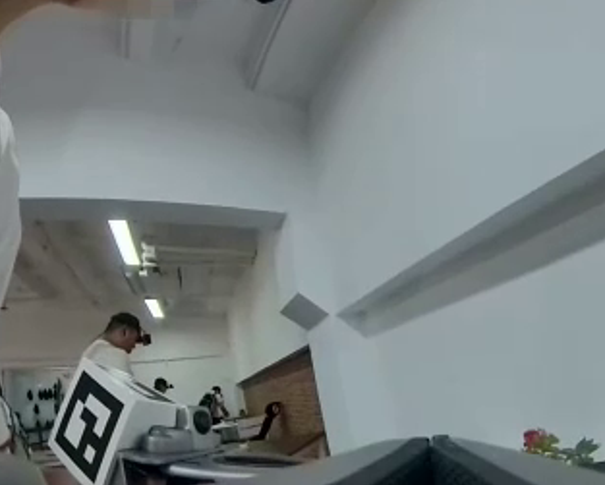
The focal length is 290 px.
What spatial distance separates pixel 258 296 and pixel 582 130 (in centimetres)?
315.8

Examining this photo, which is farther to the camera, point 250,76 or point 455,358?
point 250,76

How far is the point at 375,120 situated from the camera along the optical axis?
123.9cm

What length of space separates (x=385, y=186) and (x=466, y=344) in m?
0.665

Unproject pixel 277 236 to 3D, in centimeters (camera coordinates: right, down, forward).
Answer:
(-14.8, -3.5, 183.7)

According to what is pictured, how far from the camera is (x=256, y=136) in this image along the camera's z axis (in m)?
1.901

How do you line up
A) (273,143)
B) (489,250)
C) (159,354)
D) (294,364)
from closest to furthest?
(489,250) < (273,143) < (294,364) < (159,354)

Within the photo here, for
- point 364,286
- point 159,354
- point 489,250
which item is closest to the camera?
point 489,250

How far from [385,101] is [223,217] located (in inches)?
41.06

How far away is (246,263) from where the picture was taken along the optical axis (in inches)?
150.37

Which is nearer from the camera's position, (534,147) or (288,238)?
(534,147)

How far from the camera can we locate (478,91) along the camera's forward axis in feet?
2.363

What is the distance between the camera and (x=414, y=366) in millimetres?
1045

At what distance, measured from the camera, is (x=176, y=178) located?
164.6 cm

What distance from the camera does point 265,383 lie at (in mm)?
3500

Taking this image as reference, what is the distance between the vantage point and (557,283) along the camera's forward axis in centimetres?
54.6

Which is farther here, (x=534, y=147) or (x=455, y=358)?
(x=455, y=358)

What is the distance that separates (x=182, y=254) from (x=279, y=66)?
2.342 metres

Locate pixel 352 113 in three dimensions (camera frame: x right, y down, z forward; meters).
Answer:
(0.217, -0.655, 1.460)

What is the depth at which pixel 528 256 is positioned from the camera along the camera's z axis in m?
0.640

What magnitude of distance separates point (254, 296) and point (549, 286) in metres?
3.165

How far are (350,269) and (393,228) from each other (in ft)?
1.104

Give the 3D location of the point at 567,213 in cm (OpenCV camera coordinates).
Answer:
(65.1, -10.7, 54.4)
